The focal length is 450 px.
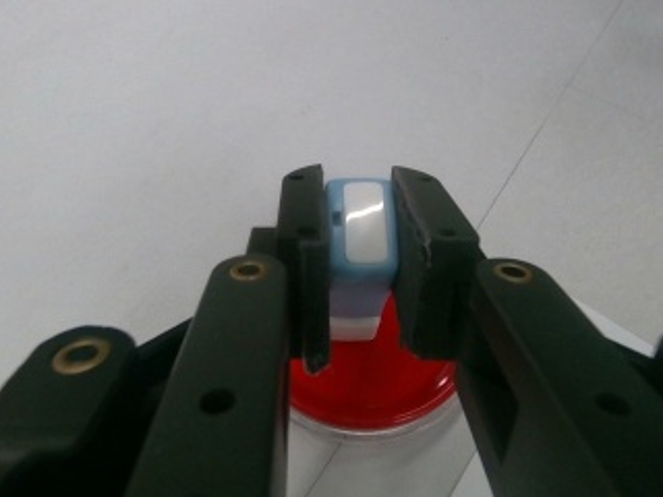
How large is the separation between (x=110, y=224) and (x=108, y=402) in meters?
0.128

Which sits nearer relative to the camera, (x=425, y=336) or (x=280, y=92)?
(x=425, y=336)

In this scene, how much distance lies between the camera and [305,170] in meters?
0.112

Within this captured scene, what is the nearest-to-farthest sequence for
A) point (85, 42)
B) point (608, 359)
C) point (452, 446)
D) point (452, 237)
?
point (608, 359) < point (452, 237) < point (452, 446) < point (85, 42)

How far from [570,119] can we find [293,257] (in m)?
0.168

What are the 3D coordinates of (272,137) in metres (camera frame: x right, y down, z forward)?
(-0.025, -0.046, 0.186)

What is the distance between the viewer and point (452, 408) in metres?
0.139

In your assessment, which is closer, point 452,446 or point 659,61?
point 452,446

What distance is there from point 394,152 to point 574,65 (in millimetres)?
104

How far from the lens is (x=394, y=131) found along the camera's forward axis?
0.190 metres

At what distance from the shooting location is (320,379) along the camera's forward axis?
130 millimetres

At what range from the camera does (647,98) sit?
203 millimetres

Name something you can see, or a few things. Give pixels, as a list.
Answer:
- round clear dish [373, 382]

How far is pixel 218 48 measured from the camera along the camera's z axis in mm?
210

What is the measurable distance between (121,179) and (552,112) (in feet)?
0.602

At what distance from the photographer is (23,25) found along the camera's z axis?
0.212 meters

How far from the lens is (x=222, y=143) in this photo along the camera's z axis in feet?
0.604

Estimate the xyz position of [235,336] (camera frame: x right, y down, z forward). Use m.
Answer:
(-0.013, 0.012, 0.063)
